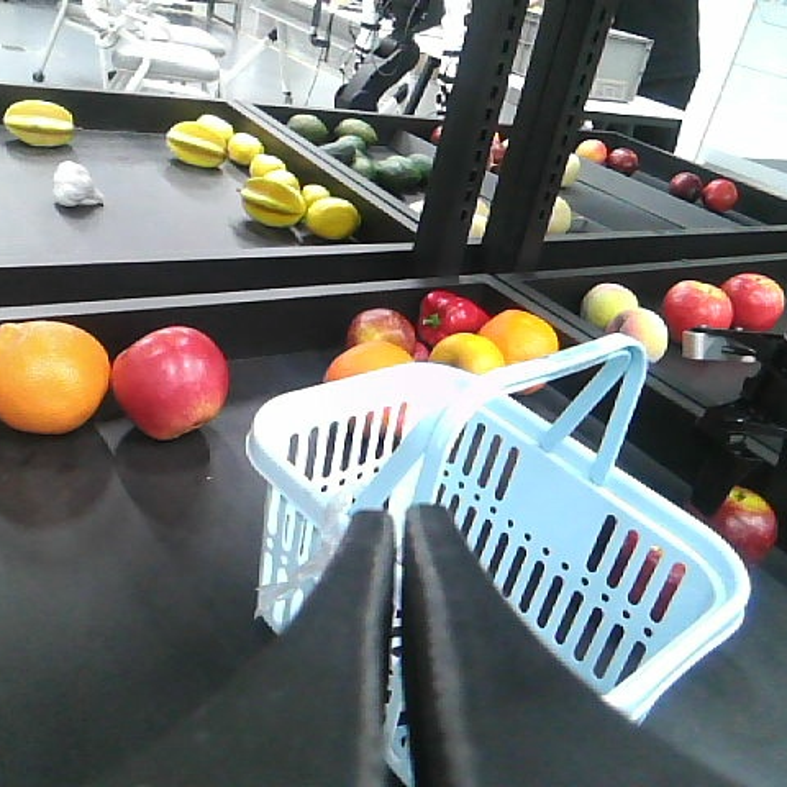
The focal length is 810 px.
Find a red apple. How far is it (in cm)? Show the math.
Position in the image: (169, 381)
Edges: (121, 406), (223, 356)
Size in the image = sqrt((223 - 121)**2 + (406 - 356)**2) = 114 px
Physical size ~ 9.2 cm
Depth = focal length * physical size / size in the image = 810 * 9.2 / 114 = 65.4 cm
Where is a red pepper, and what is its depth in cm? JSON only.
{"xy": [446, 312], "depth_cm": 94.3}
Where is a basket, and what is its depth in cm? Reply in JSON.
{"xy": [628, 589], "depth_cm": 51.8}
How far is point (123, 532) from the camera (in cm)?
60.0
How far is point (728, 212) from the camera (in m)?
1.92
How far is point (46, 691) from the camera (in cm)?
47.2
